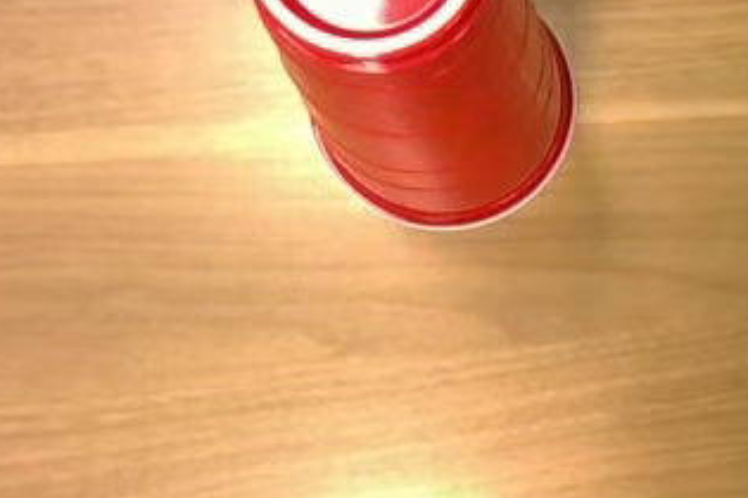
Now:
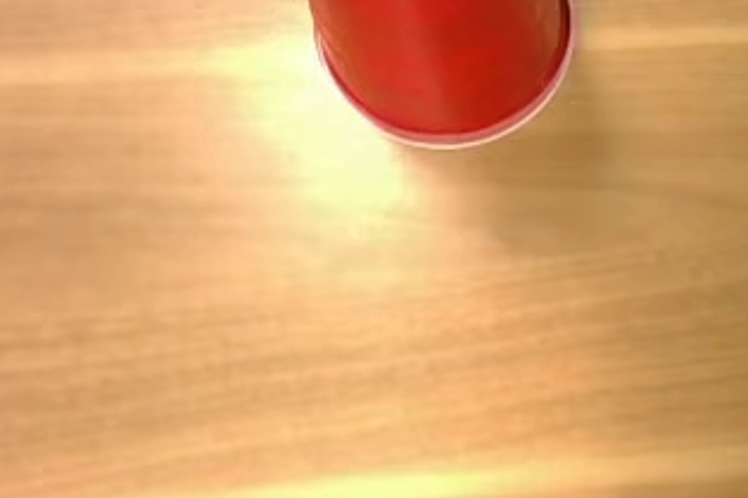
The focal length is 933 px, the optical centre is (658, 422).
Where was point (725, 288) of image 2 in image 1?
[729, 373]
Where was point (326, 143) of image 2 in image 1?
[326, 226]
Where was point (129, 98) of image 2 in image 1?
[123, 179]
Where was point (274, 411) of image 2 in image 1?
out of view
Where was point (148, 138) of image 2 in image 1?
[144, 222]
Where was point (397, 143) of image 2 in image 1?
[398, 225]
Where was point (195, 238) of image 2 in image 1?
[197, 325]
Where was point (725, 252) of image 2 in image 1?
[729, 337]
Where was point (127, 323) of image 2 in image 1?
[132, 413]
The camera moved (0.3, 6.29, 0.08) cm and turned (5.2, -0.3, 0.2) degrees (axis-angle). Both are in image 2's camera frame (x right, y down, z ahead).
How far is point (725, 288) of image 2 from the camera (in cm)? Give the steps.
Same point in image 1: (729, 373)
Lens distortion: small
With the camera's turn undone = (729, 373) rotated by (-5.2, 0.3, -0.2) degrees = (734, 457)
Shift in y = 457 - 288 = 169 px
Pixels from centre = 457 - 422 = 35 px
Depth = (focal length * move down - pixels from centre * move ahead) / shift = (933 * 6.29 - 35 * 0.08) / 169 = (5868.57 - 2.8) / 169 = 5865.77 / 169 = 34.7 cm
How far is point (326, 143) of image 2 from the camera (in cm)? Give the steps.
Same point in image 1: (326, 226)
Lens distortion: small
With the camera's turn undone = (326, 226) rotated by (-5.2, 0.3, -0.2) degrees = (336, 314)
Shift in y = 314 - 143 = 171 px
Pixels from centre = 314 - 422 = -108 px
Depth = (focal length * move down - pixels from centre * move ahead) / shift = (933 * 6.29 - (-108) * 0.08) / 171 = (5868.57 - (-8.64)) / 171 = 5877.21 / 171 = 34.4 cm
